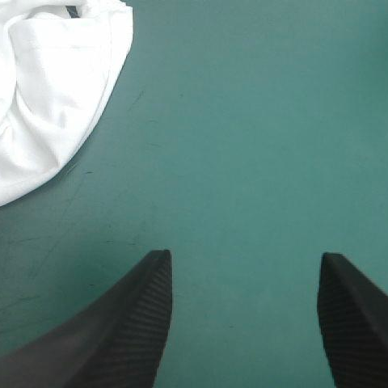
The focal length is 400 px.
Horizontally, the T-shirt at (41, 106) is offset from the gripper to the left.
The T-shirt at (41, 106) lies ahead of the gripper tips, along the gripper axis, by 22 cm.
